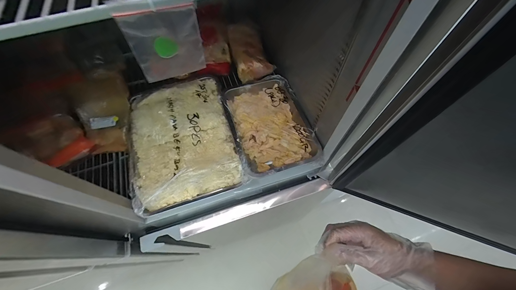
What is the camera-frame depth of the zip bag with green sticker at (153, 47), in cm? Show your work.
Edges: (115, 21), (195, 5)
Actual size across the line of sight ≈ 8.8 cm
Apparent size = √((195 − 115)² + (21 − 5)²) = 82 px
Focal length ≈ 220 px
Distance from the camera = focal length × actual size ÷ apparent size = 220 × 8.8 ÷ 82 = 23.6 cm
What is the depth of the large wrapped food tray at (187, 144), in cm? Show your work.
Edges: (160, 88), (193, 199)
Actual size across the line of sight ≈ 31.0 cm
Apparent size = √((193 − 160)² + (199 − 88)²) = 116 px
Distance from the camera = focal length × actual size ÷ apparent size = 220 × 31.0 ÷ 116 = 58.8 cm
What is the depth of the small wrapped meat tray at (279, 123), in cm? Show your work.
Edges: (256, 82), (284, 169)
Actual size across the line of sight ≈ 26.2 cm
Apparent size = √((284 − 256)² + (169 − 82)²) = 91 px
Distance from the camera = focal length × actual size ÷ apparent size = 220 × 26.2 ÷ 91 = 63.3 cm
